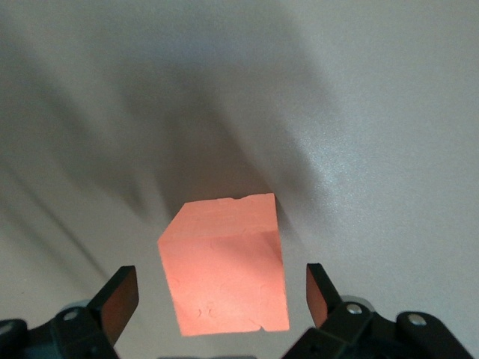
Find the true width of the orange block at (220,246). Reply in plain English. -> I'd put it at 0.061 m.
